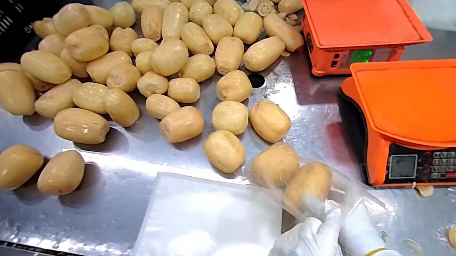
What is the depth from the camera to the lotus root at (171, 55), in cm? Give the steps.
Edges: (149, 57), (188, 57)
Physical size parallel to the image plane ≈ 10.9 cm
Apparent size = 188 - 149 = 39 px
Focal length ≈ 220 px
Depth = focal length * physical size / apparent size = 220 * 10.9 / 39 = 61.5 cm
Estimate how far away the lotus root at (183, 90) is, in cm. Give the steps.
Edges: (167, 90), (200, 90)
Physical size parallel to the image plane ≈ 9.5 cm
Apparent size = 200 - 167 = 33 px
Depth = focal length * physical size / apparent size = 220 * 9.5 / 33 = 63.3 cm
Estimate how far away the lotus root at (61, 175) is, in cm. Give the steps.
Edges: (40, 173), (84, 173)
Physical size parallel to the image plane ≈ 10.6 cm
Apparent size = 84 - 40 = 44 px
Depth = focal length * physical size / apparent size = 220 * 10.6 / 44 = 53.0 cm
